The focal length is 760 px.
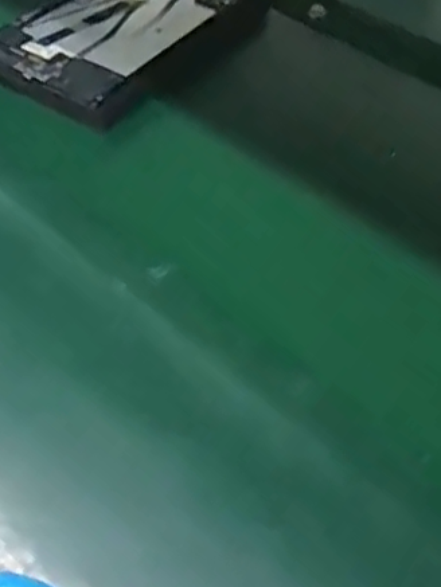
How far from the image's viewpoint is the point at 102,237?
86.6cm

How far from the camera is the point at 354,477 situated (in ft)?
3.179

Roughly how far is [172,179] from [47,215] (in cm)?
14.7

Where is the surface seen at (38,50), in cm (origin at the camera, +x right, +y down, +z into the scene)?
(-15.6, -20.9, 64.3)

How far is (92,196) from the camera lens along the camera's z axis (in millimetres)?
854

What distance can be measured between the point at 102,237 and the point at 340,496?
437 millimetres

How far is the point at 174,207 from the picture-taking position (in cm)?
87.5

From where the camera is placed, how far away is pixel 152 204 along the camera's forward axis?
867 mm

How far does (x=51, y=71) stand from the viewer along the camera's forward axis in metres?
0.622

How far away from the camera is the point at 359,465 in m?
0.960

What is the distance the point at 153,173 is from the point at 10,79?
10.36 inches

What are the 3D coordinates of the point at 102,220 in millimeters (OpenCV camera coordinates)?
(-135, -83, 863)

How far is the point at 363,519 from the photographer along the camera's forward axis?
93.9 cm

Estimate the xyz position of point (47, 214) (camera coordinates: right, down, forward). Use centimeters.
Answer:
(-19.1, -8.8, 83.1)

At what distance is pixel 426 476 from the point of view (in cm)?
93.6
